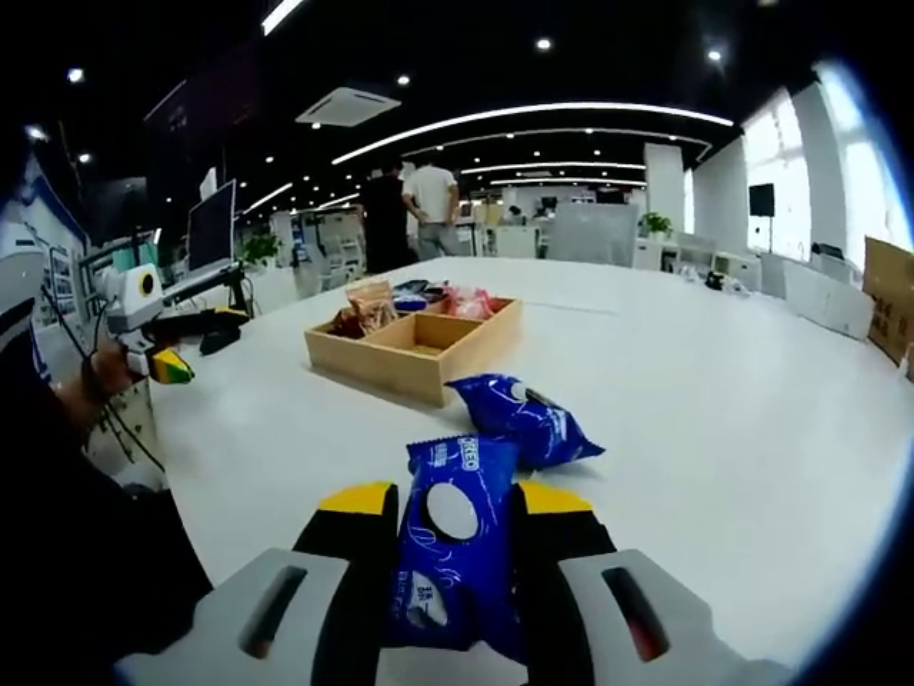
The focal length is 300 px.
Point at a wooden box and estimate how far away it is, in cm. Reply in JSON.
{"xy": [407, 358], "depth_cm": 26.4}
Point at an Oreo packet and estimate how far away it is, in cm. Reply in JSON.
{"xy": [452, 603], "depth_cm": 5.9}
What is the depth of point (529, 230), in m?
5.25
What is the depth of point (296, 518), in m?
0.15
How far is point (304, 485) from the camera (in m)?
0.18
